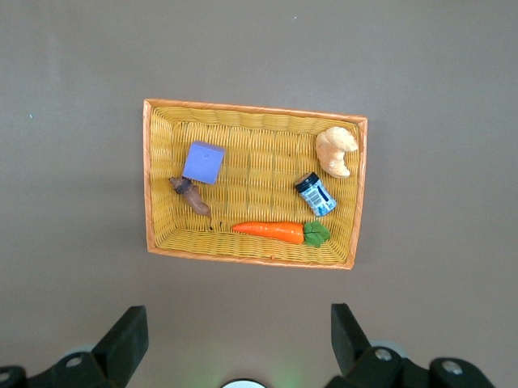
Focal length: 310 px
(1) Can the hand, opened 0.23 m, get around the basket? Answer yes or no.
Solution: No.
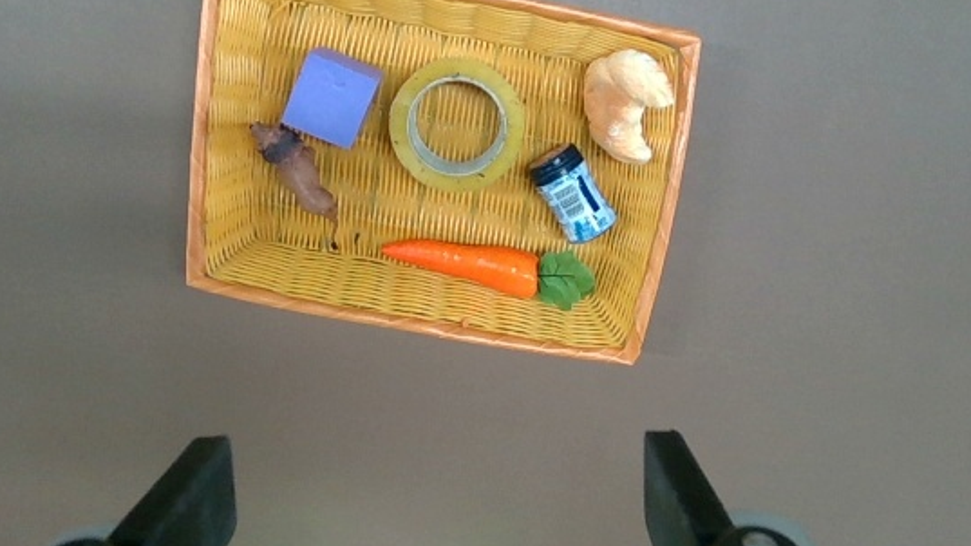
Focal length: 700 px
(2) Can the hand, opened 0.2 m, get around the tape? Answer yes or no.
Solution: Yes.
